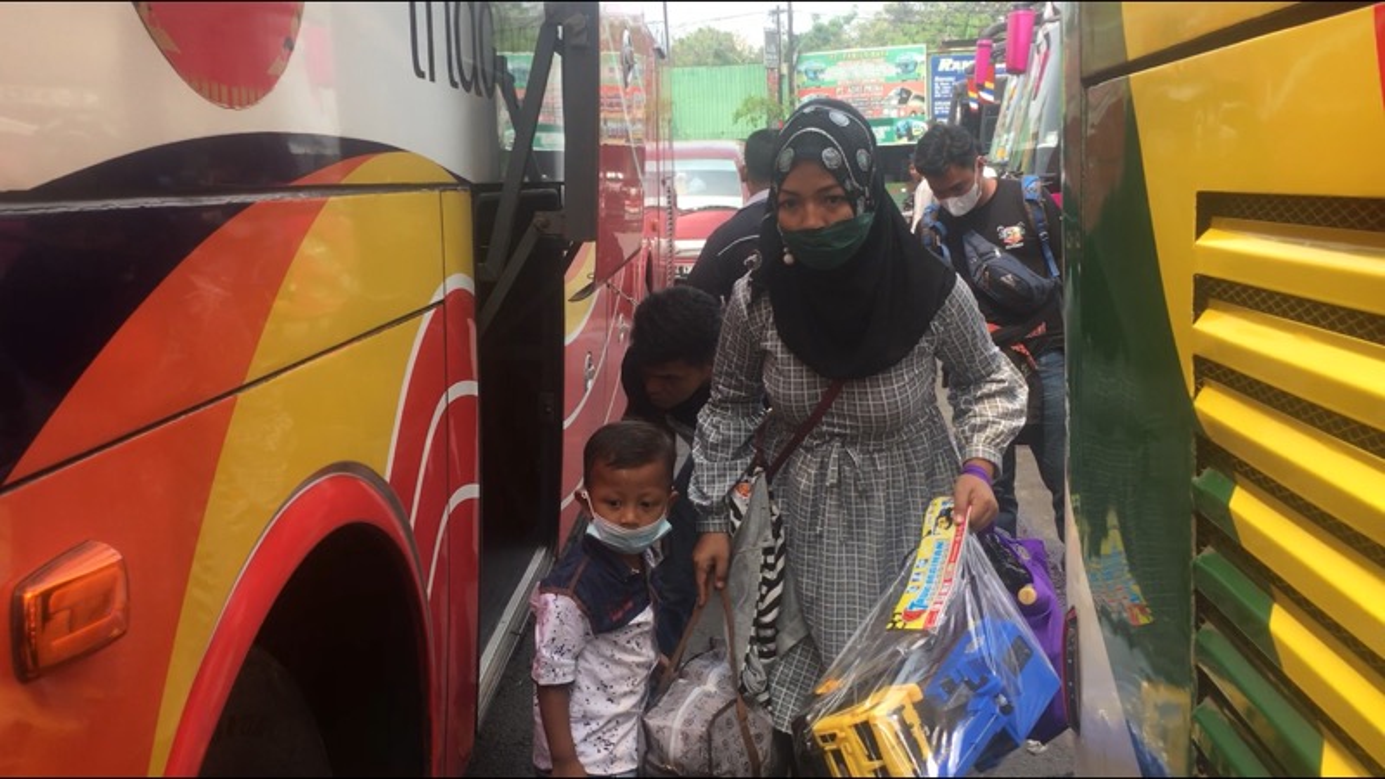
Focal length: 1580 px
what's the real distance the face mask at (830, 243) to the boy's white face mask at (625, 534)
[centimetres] Straight line: 64.4 centimetres.
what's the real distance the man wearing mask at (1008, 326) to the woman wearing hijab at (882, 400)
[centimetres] Straight line: 151.0 centimetres.
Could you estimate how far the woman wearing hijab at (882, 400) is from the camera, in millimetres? Depth: 2937 millimetres.
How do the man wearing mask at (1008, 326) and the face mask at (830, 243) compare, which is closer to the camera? Pretty sure it's the face mask.
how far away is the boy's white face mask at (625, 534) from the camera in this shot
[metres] 2.880 metres from the camera.
